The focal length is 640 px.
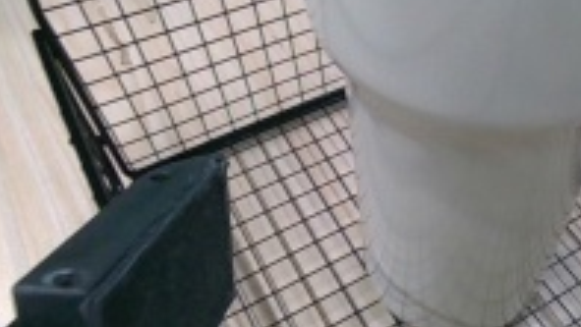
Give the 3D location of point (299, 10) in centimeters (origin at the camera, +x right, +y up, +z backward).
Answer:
(0.7, 9.6, -40.3)

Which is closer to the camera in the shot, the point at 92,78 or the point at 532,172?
the point at 532,172

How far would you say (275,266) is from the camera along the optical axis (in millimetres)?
293

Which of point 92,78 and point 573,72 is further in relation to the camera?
point 92,78

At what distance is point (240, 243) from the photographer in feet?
0.994

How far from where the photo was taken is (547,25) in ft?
0.371

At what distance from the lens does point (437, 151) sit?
158 mm

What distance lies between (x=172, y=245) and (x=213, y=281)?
1.6 centimetres

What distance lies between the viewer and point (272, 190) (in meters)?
0.319

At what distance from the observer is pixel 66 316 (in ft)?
0.221

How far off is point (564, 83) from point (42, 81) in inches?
12.75

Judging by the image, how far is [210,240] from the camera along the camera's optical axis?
9.4cm

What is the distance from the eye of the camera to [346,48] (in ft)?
0.468

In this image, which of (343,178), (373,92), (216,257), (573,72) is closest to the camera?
(216,257)

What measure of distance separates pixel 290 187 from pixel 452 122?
18.4cm

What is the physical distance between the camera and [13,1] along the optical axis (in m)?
0.432

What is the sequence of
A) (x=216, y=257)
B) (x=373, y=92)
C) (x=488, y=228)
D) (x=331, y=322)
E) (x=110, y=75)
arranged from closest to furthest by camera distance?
1. (x=216, y=257)
2. (x=373, y=92)
3. (x=488, y=228)
4. (x=331, y=322)
5. (x=110, y=75)

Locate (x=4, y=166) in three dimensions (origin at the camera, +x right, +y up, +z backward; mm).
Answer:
(-137, -1, -349)

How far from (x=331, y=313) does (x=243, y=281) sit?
4.3 centimetres

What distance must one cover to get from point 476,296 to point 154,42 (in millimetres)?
254

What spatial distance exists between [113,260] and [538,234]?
0.153 metres

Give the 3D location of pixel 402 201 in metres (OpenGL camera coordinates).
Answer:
(0.034, -0.011, -0.189)

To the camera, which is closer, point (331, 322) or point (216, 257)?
point (216, 257)
